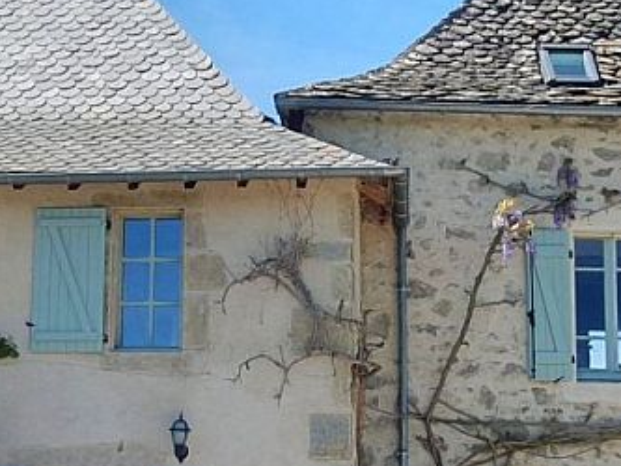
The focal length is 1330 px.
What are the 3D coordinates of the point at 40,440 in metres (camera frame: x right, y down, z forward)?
(-1.95, 1.50, 9.55)

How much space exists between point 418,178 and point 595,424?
2.46m

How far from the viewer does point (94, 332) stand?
31.6ft

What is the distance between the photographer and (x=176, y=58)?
11375mm

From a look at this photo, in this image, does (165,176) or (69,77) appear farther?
(69,77)

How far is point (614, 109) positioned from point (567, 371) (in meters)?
2.18

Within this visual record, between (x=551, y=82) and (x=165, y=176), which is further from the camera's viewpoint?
(x=551, y=82)

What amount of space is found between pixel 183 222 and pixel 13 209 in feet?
4.19

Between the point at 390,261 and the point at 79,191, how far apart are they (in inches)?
103

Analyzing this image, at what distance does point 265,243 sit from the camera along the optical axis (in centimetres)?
973

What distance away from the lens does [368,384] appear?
10631mm

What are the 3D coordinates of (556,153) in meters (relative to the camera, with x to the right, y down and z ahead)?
(2.05, -0.66, 11.10)

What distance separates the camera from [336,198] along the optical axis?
9.79 metres

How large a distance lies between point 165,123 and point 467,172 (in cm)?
251

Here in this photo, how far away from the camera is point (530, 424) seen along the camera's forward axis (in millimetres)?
10557

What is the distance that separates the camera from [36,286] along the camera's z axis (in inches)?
385

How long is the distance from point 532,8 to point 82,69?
4202 mm

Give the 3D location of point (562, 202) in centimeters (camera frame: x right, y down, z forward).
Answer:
(206, -25, 1089)

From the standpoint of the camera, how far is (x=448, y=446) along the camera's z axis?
10546mm

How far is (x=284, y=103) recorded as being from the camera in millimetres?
10959
